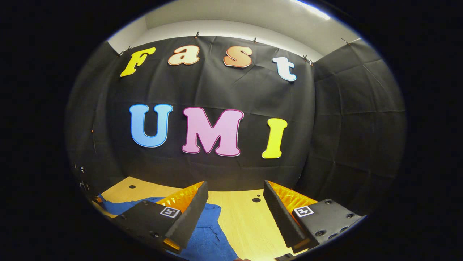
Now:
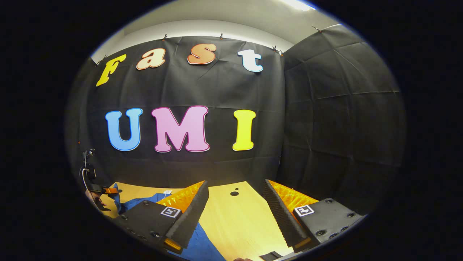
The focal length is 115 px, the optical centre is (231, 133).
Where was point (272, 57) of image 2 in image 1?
[304, 66]
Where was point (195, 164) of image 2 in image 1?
[222, 168]
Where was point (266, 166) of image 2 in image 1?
[290, 176]
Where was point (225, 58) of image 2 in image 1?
[261, 63]
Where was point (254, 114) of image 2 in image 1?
[286, 124]
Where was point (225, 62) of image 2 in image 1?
[261, 67]
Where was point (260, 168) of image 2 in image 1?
[284, 177]
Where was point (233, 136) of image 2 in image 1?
[264, 143]
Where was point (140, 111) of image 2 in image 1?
[170, 108]
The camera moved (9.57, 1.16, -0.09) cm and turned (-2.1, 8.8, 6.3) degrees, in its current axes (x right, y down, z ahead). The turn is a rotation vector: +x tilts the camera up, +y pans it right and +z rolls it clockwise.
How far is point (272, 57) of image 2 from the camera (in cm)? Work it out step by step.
Same point in image 1: (304, 66)
Lens distortion: too large to triangulate
Depth ≈ 86.9 cm
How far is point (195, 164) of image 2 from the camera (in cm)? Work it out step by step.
Same point in image 1: (222, 168)
Lens distortion: too large to triangulate
Depth ≈ 69.5 cm
